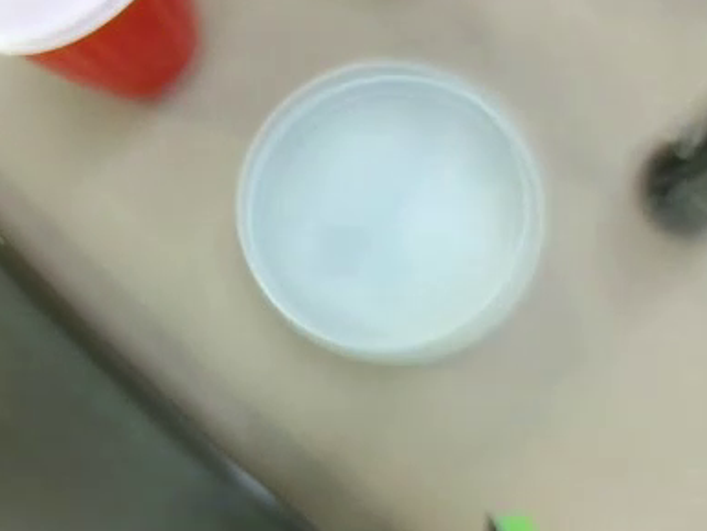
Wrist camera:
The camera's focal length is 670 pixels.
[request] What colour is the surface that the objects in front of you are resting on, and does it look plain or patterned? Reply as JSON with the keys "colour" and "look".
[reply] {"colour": "beige", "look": "plain"}
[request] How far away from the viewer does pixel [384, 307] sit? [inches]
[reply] 11.5 inches.
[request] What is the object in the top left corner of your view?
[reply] It is a red, cup-like container with a white top.
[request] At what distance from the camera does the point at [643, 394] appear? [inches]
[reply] 11.2 inches.
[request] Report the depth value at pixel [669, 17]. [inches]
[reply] 11.9 inches.
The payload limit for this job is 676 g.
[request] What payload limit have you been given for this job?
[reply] 676 g
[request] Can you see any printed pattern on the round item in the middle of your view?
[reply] No, it looks plain and pale, with no printed pattern.
